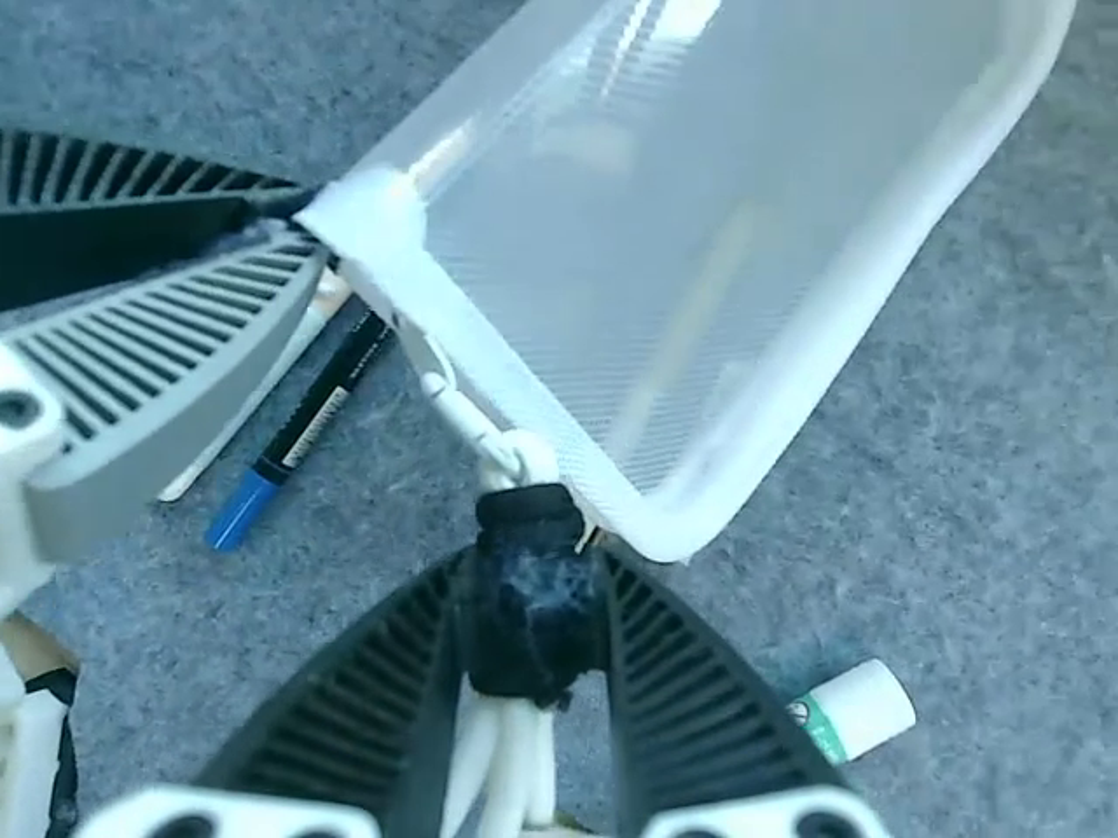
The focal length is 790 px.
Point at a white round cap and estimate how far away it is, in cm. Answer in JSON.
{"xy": [867, 706], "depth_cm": 21.4}
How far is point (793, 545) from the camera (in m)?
0.235
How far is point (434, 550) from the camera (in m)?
0.236
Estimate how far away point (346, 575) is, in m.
0.235
